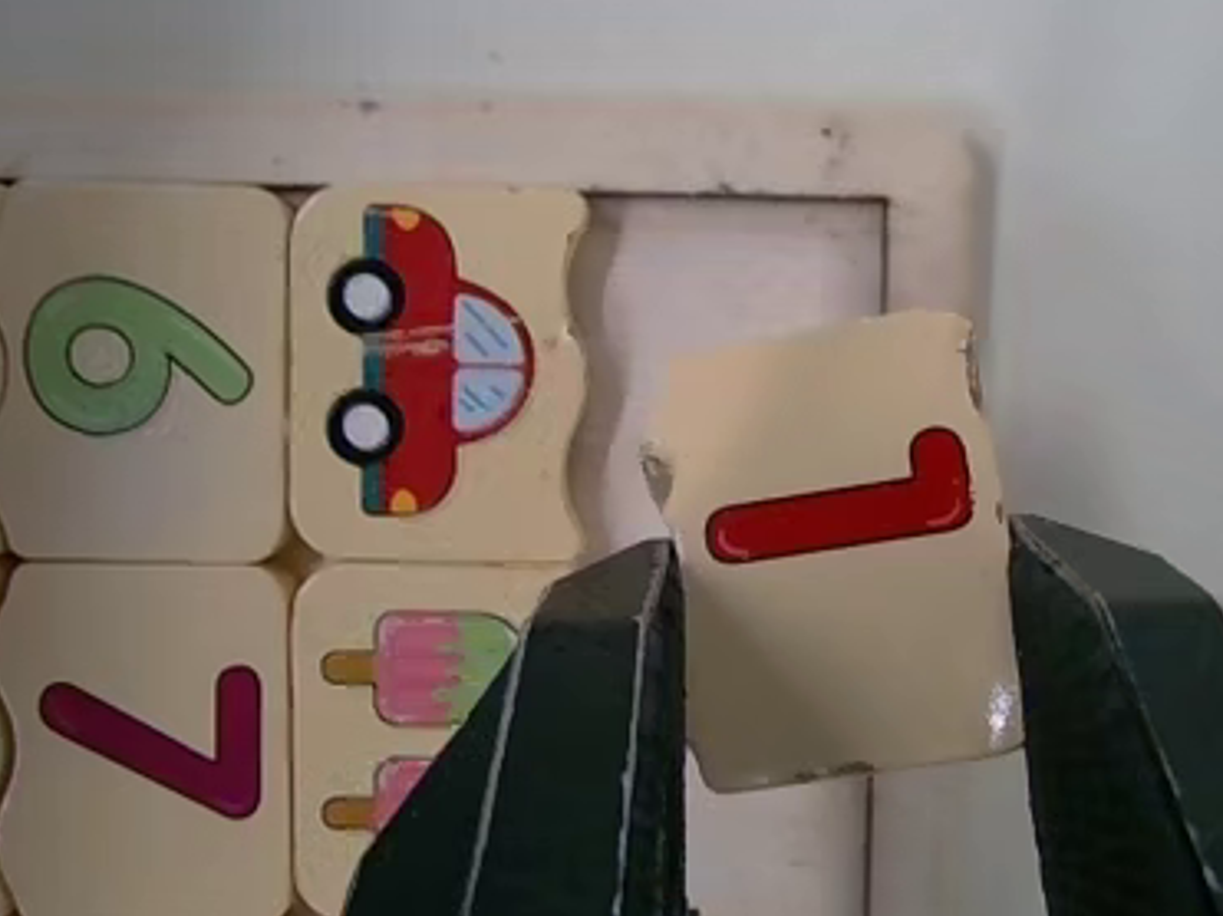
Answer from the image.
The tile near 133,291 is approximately 26 mm in width.
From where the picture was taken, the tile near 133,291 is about 123 mm away.
